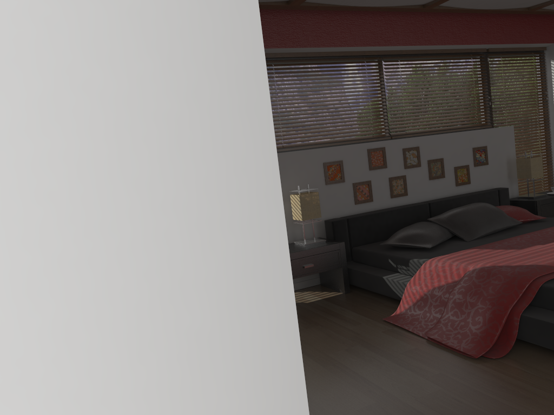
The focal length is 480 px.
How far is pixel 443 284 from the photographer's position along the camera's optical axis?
302 cm

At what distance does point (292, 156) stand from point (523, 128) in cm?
326

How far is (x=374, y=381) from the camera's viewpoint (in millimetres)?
2359

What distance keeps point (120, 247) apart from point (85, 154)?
8 centimetres

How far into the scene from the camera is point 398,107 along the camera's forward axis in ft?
16.4

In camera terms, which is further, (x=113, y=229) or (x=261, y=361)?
(x=261, y=361)

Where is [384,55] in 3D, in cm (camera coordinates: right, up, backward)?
(110, 154, -488)

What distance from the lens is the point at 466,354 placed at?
8.24ft

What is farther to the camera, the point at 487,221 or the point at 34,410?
the point at 487,221

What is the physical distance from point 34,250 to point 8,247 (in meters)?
0.02

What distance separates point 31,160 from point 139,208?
91 mm

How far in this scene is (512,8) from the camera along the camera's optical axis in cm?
489

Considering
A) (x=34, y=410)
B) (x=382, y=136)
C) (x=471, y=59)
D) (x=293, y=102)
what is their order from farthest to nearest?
1. (x=471, y=59)
2. (x=382, y=136)
3. (x=293, y=102)
4. (x=34, y=410)

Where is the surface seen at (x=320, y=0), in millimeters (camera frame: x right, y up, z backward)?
(349, 1681, -3897)

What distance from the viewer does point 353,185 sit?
4.40m

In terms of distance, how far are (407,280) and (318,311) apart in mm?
676

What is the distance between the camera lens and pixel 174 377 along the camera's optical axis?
16.9 inches

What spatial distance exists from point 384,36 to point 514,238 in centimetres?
227

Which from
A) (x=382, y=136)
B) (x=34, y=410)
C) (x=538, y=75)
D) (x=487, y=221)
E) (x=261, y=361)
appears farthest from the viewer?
(x=538, y=75)

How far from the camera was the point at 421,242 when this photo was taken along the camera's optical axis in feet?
12.2

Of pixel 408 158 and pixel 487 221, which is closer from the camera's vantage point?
pixel 487 221

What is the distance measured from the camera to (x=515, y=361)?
2.38 m

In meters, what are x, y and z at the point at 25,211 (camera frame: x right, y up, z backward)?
(-0.20, 0.00, -0.37)
